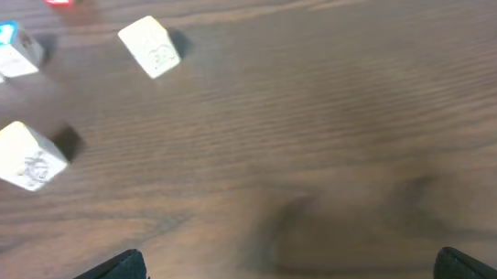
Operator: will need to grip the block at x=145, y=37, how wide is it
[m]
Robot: about 0.032 meters
